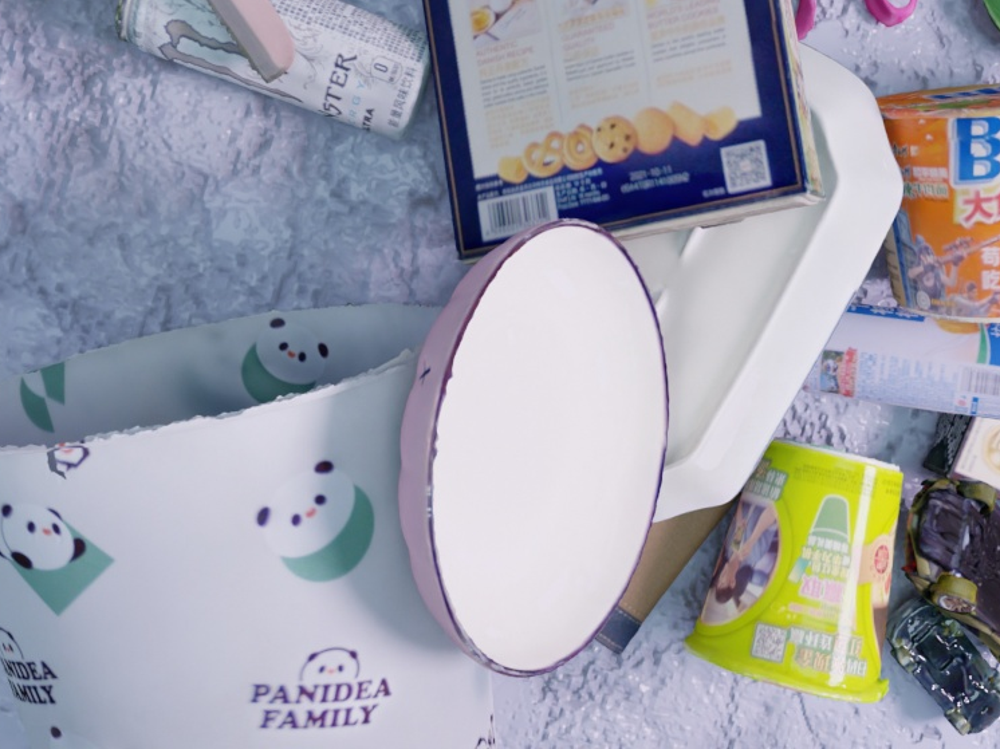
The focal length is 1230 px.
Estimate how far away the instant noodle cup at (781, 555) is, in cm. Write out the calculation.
Edges: (839, 451), (780, 685)
Physical span ~ 13.1 cm
Apparent span = sqrt((839 - 780)**2 + (685 - 451)**2) = 241 px
Distance from the camera = focal length * physical span / apparent span = 1230 * 13.1 / 241 = 66.9 cm
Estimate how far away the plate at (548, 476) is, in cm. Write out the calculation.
Edges: (548, 222), (525, 676)
Physical span ~ 19.6 cm
Apparent span = sqrt((548 - 525)**2 + (676 - 222)**2) = 455 px
Distance from the camera = focal length * physical span / apparent span = 1230 * 19.6 / 455 = 53.0 cm
